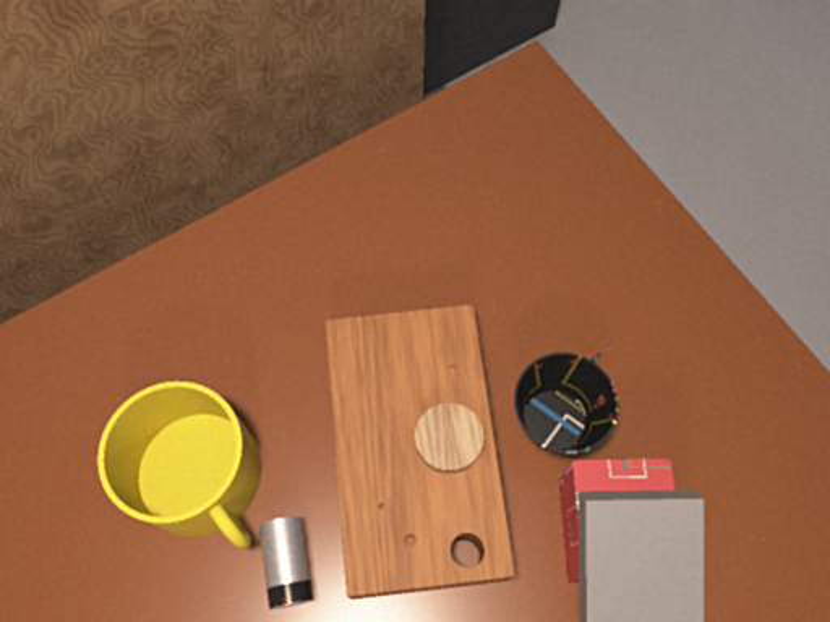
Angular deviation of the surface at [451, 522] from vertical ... 90 deg
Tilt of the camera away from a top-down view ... 22 deg
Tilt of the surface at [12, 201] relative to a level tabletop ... 90 deg
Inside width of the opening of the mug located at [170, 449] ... 0.093 metres
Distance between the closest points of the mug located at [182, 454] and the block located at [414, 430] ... 0.063 metres
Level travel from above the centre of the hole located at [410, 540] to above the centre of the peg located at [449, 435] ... 0.078 metres
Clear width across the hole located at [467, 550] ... 0.024 metres
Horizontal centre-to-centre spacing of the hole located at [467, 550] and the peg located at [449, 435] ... 0.080 metres
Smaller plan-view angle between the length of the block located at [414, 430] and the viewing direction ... 7 deg
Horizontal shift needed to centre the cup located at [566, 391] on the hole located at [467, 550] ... 0.131 metres
